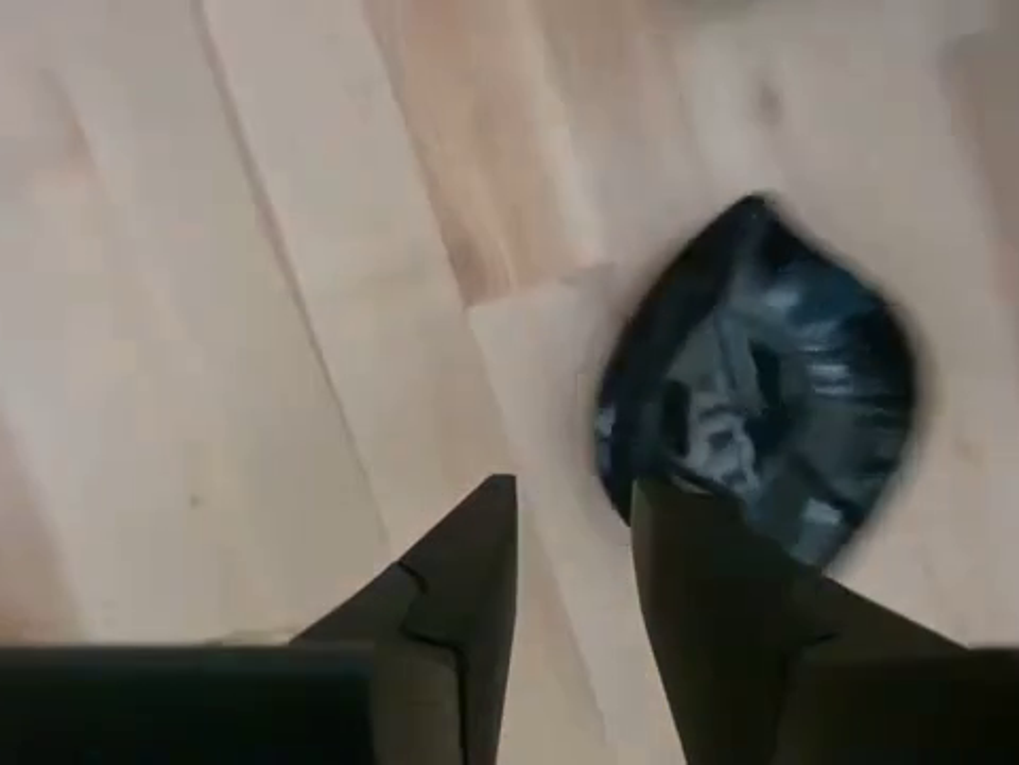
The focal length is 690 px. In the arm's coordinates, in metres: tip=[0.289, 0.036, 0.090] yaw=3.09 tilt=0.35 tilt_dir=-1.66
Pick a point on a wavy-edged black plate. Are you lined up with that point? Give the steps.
Wavy-edged black plate: pixel (758, 383)
Where the gripper would land: (548, 450)
Error right in the image: about 0.051 m
Error up in the image: about 0.019 m
Image right, in the arm's axes = (cos(yaw), sin(yaw)) = (cos(3.09), sin(3.09)) = (-0.999, 0.052)
Image up, in the arm's axes = (-sin(yaw), cos(yaw)) = (-0.052, -0.999)
Move = error right * image right + error up * image up = 0.051 * (-0.999, 0.052) + 0.019 * (-0.052, -0.999) = (-0.052, -0.016) m
Goal = tip + move = (0.289, 0.036) + (-0.052, -0.016) = (0.237, 0.020) m
Length of the move = sqrt((-0.052)^2 + (-0.016)^2) = 0.054 m
Lined up (within 0.02 m)? 0.054 >= 0.02, so no
